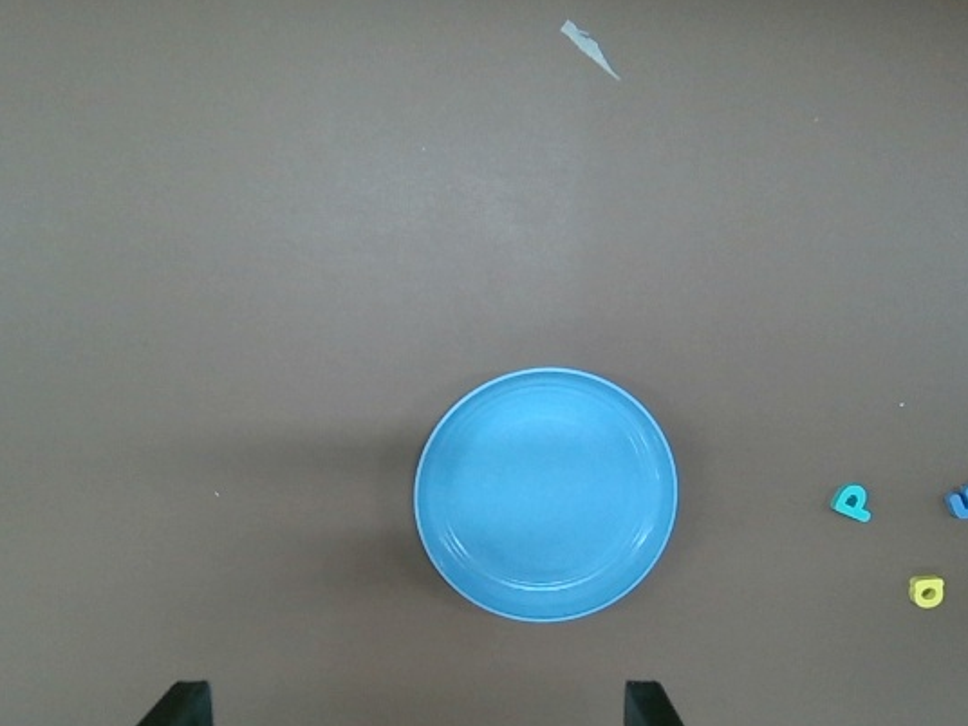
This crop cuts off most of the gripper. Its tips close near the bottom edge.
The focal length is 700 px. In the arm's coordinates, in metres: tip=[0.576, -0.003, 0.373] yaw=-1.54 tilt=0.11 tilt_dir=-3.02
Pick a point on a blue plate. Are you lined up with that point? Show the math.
Blue plate: at (544, 483)
Going straight down, the gripper lands at: (445, 420)
Error right in the picture ≈ 0.075 m
Error up in the picture ≈ -0.053 m
Picture right, in the arm's axes = (cos(yaw), sin(yaw)) = (cos(-1.54), sin(-1.54)) = (0.031, -1.000)
Picture up, in the arm's axes = (-sin(yaw), cos(yaw)) = (1.000, 0.031)
Move = error right × picture right + error up × picture up = 0.075 × (0.031, -1.000) + (-0.053) × (1.000, 0.031) = (-0.051, -0.077) m
New position = tip + move = (0.576, -0.003) + (-0.051, -0.077) = (0.525, -0.080) m
Length of the move = √((-0.051)² + (-0.077)²) = 0.092 m
Lined up (within 0.02 m)? 0.092 ≥ 0.02, so no
